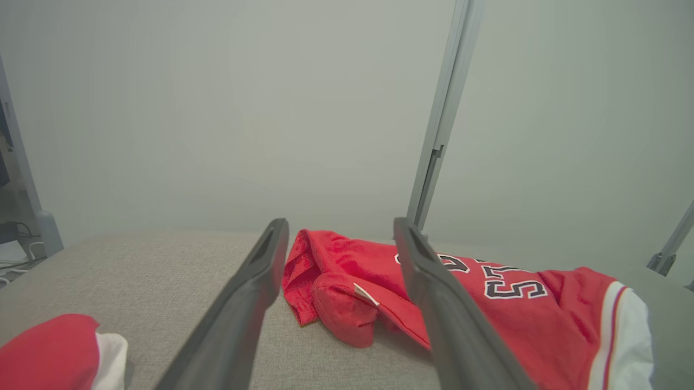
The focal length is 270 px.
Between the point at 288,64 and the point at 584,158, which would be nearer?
the point at 288,64

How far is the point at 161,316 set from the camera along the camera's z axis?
0.254m

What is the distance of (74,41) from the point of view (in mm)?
531

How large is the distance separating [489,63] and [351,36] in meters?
0.343

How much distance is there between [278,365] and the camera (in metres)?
0.219

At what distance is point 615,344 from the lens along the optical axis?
8.84 inches

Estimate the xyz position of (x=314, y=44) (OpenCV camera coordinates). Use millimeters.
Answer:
(-64, -311, 586)

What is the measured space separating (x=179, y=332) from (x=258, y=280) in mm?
230

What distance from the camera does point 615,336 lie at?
0.230m

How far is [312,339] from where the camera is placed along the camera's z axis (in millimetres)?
247

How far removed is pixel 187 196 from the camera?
0.680m

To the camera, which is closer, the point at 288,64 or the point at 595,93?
the point at 288,64

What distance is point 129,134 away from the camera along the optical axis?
2.008 ft

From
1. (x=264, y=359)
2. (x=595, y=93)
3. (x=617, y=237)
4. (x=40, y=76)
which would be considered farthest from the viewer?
(x=617, y=237)

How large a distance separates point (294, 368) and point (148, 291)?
184 millimetres

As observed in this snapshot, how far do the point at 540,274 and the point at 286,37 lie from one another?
24.00 inches

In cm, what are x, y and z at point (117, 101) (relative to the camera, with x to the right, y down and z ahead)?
(-49.9, -19.0, 58.4)
